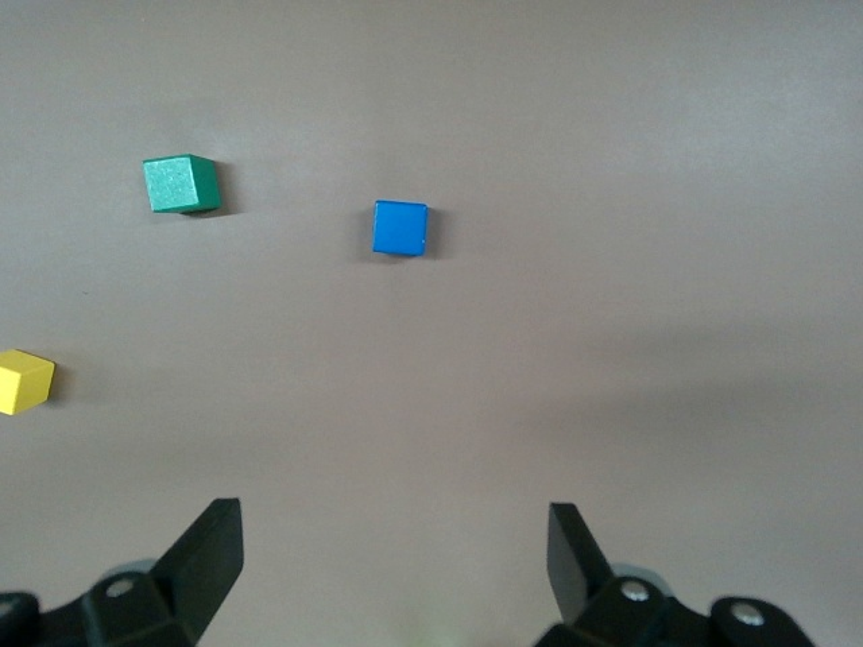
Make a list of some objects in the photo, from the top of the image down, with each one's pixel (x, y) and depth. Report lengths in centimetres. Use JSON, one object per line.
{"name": "green cube", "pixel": [186, 182], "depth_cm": 50.1}
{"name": "blue cube", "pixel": [399, 228], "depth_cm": 49.7}
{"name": "yellow cube", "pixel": [26, 379], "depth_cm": 54.5}

